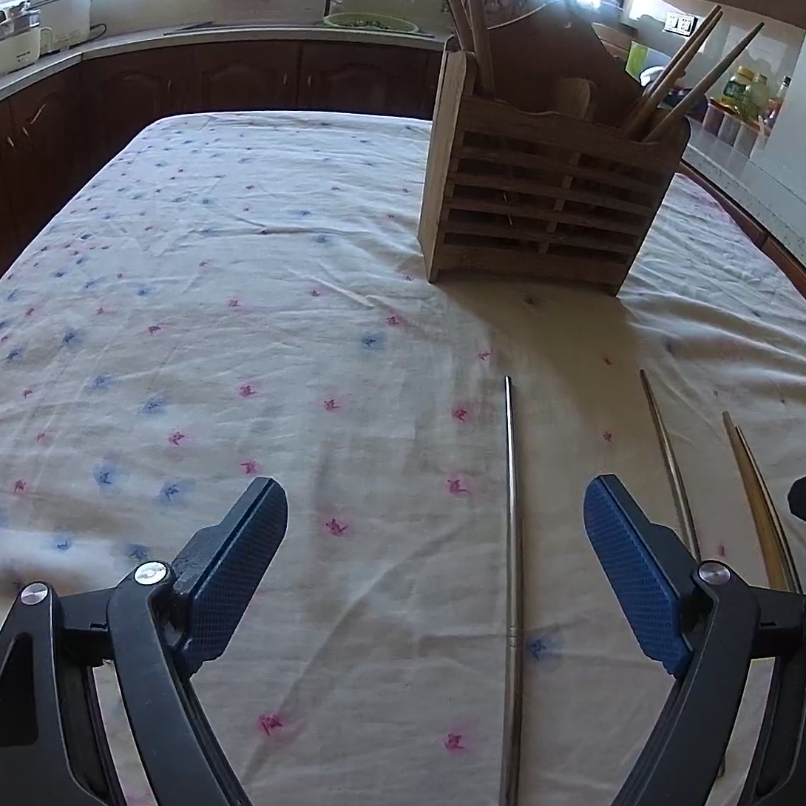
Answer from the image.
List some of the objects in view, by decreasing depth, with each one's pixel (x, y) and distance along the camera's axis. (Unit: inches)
wooden utensil holder: [510, 191], 9.4 in
wooden chopstick: [653, 96], 9.3 in
wooden chopstick: [688, 532], 6.9 in
wooden chopstick: [781, 573], 6.3 in

